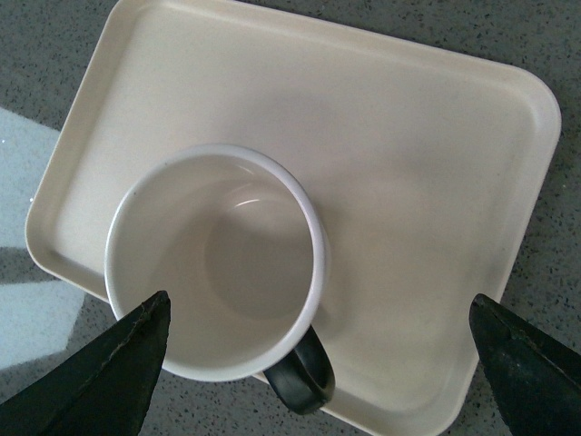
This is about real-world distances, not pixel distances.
Please determine how far apart the spot at <218, 380> and the spot at <112, 177> are.
182 millimetres

Say whether the spot at <548, 60> is located less than 400 millimetres from the camera that shot this.
yes

distance camera the spot at <218, 380>
139 millimetres

What's the depth to the spot at <112, 177>?
259 millimetres

Give me the depth of the spot at <442, 293>.
208 millimetres

I need to know: is the spot at <28, 341> over 100 millimetres from the camera?
yes

Can you tell if the spot at <234, 282> is more than 400 millimetres away from the camera?
no

Checking: how far is the spot at <289, 56> from my camera right now?
246 millimetres

